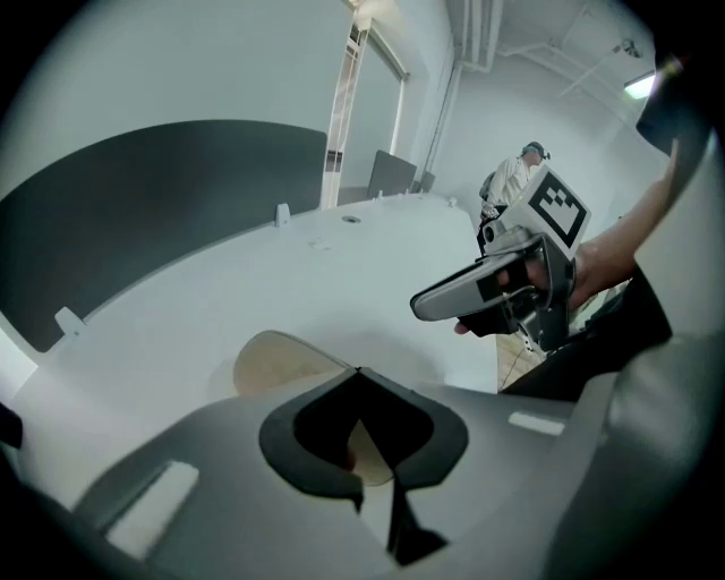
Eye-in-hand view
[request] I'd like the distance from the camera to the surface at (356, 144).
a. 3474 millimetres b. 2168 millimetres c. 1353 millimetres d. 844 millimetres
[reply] d.
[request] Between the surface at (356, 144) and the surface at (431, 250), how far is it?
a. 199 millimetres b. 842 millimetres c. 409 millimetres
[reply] b.
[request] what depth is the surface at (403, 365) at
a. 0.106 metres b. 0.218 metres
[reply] b.
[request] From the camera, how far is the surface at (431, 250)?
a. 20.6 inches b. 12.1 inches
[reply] a.
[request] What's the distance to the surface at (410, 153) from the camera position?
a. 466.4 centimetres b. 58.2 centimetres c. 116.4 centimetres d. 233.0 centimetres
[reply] c.
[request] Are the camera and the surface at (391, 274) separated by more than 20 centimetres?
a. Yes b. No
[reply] a.
